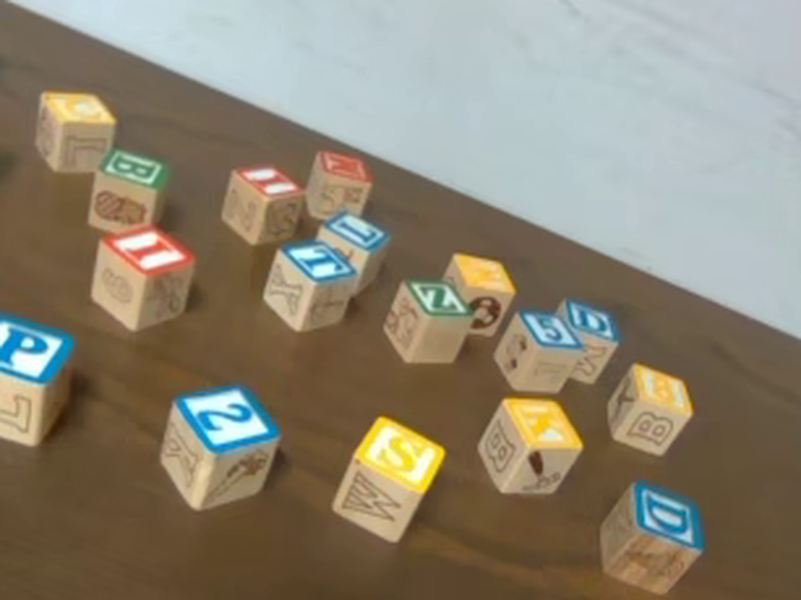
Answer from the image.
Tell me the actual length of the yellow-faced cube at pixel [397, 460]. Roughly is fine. 4 cm
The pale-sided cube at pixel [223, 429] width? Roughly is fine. 5 cm
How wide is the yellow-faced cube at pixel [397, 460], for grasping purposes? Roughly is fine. 3 cm
